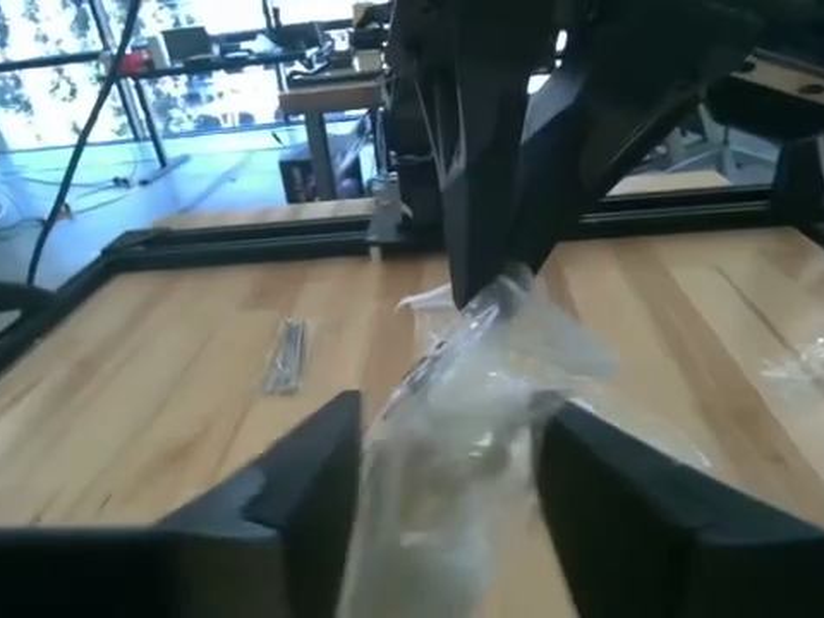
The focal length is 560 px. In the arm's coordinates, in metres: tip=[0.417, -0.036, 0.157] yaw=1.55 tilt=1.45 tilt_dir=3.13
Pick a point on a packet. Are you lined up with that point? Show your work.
Packet: pixel (478, 421)
Where the gripper would land, going straight down: (454, 411)
Error right in the image ≈ 0.003 m
Error up in the image ≈ -0.008 m
Image right, in the arm's axes = (cos(yaw), sin(yaw)) = (cos(1.55), sin(1.55)) = (0.021, 1.000)
Image up, in the arm's axes = (-sin(yaw), cos(yaw)) = (-1.000, 0.021)
Move = error right × image right + error up × image up = 0.003 × (0.021, 1.000) + (-0.008) × (-1.000, 0.021) = (0.008, 0.003) m
Goal = tip + move = (0.417, -0.036) + (0.008, 0.003) = (0.425, -0.033) m
Distance to move = √(0.008² + 0.003²) = 0.009 m
Lined up (within 0.02 m)? 0.009 < 0.02, so yes
